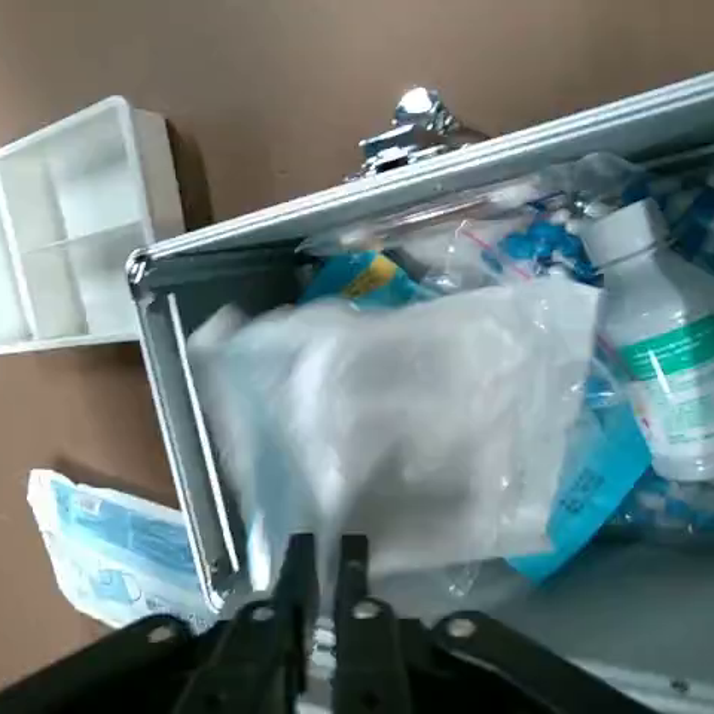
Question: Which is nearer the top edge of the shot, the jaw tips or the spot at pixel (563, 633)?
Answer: the jaw tips

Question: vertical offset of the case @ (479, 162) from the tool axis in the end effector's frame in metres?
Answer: 0.106 m up

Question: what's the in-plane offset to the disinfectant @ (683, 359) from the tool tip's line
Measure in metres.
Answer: 0.117 m right, 0.050 m up

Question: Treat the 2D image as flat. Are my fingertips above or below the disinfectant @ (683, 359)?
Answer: below

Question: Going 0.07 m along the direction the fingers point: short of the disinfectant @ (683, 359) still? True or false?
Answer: false

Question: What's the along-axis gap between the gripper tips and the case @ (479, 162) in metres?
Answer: 0.006 m

